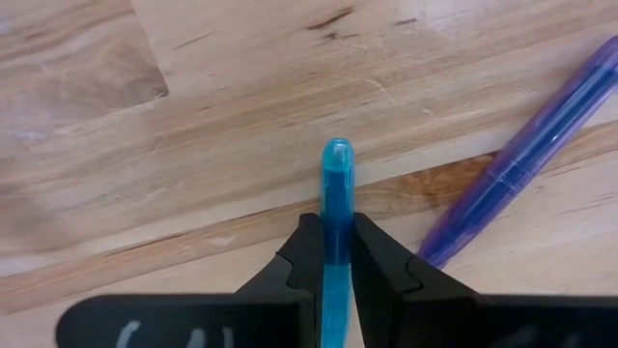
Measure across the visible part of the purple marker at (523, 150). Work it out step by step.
True size ≈ 1.1 cm
Opposite edges: (512, 139), (542, 168)
Size in pixels = sqrt((542 - 512)^2 + (168 - 139)^2) = 42 px
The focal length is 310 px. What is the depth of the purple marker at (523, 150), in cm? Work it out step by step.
Distance from the camera = focal length * true size / size in pixels = 310 * 1.1 / 42 = 8.1 cm
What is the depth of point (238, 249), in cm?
9.5
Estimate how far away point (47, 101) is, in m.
0.08
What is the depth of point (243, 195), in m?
0.09
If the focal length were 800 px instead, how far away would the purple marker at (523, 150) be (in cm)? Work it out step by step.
Distance from the camera = focal length * true size / size in pixels = 800 * 1.1 / 42 = 21.0 cm
